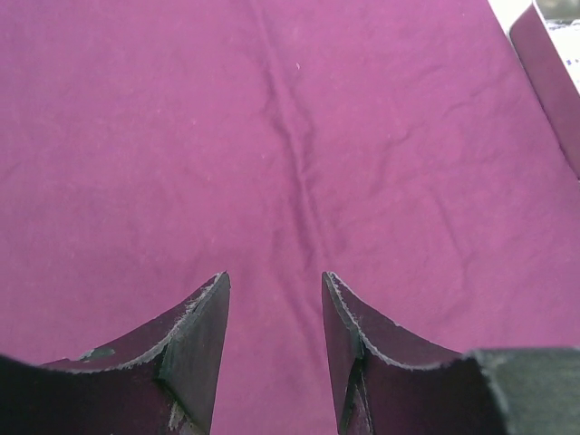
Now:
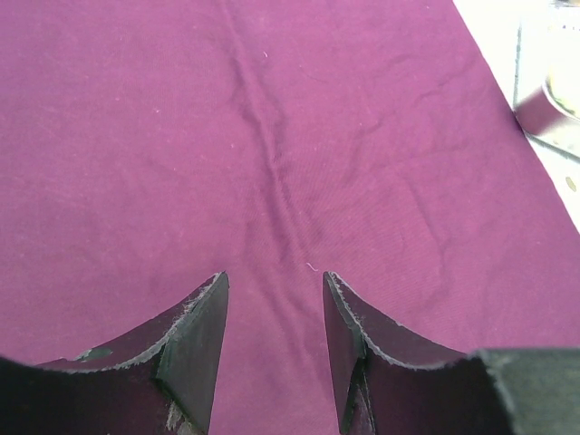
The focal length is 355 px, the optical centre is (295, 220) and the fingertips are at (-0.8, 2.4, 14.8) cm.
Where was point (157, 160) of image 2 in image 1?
[193, 170]
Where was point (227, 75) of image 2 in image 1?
[261, 88]
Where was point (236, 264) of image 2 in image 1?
[264, 270]
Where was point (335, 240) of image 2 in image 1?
[359, 251]
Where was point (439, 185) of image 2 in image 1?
[466, 198]
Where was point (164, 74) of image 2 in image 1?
[202, 87]
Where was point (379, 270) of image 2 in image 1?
[400, 282]
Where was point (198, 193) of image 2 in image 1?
[230, 202]
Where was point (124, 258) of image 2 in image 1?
[161, 261]
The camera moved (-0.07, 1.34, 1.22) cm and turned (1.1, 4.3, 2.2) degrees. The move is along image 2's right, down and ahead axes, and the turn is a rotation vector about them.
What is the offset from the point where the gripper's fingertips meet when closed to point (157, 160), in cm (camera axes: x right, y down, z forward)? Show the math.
In image 1: (193, 170)
Lens distortion: small
With the camera's turn undone = (193, 170) rotated by (-1.1, -4.3, -2.2) degrees = (162, 180)
Parallax in y = 180 - 160 = 20 px
Pixels from centre = 180 - 220 = -40 px
Depth = (focal length * move down - pixels from centre * move ahead) / parallax = (355 * 1.34 - (-40) * 1.22) / 20 = (475.7 - (-48.8)) / 20 = 524.5 / 20 = 26.2 cm
Right of the camera = (x - centre x) * depth / focal length = (157 - 295) * 26.2 / 355 = -10.2 cm
Down from the camera = (y - centre y) * depth / focal length = (160 - 220) * 26.2 / 355 = -4.4 cm
Offset = (right, down, depth) - fingertips = (-10.2, -4.4, 26.2) - (-0.8, 2.4, 14.8) = (-9.4, -6.8, 11.4) cm
Between the fingers? no
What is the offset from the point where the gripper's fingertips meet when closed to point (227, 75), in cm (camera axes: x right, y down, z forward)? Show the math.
In image 1: (261, 88)
Lens distortion: small
With the camera's turn undone = (261, 88) rotated by (-1.1, -4.3, -2.2) degrees = (229, 96)
Parallax in y = 96 - 75 = 21 px
Pixels from centre = 96 - 220 = -124 px
Depth = (focal length * move down - pixels from centre * move ahead) / parallax = (355 * 1.34 - (-124) * 1.22) / 21 = (475.7 - (-151.28)) / 21 = 626.98 / 21 = 29.9 cm
Right of the camera = (x - centre x) * depth / focal length = (227 - 295) * 29.9 / 355 = -5.7 cm
Down from the camera = (y - centre y) * depth / focal length = (75 - 220) * 29.9 / 355 = -12.2 cm
Offset = (right, down, depth) - fingertips = (-5.7, -12.2, 29.9) - (-0.8, 2.4, 14.8) = (-4.9, -14.6, 15.1) cm
Between the fingers? no
